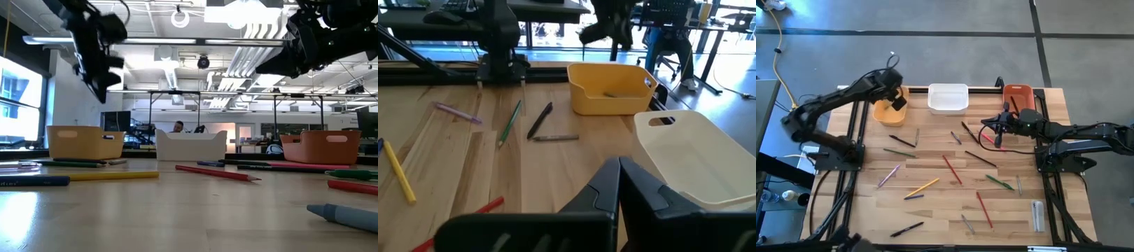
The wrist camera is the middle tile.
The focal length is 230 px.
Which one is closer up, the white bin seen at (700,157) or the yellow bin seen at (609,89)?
the white bin
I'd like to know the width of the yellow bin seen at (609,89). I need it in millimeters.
approx. 198 millimeters
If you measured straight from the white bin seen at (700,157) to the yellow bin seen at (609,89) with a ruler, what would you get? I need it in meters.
approx. 0.302 meters
